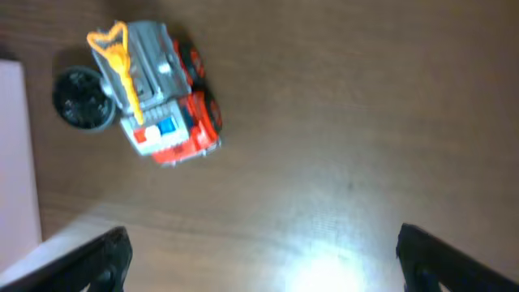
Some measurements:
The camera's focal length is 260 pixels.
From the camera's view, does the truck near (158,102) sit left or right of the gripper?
left
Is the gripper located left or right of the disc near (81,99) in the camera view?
right
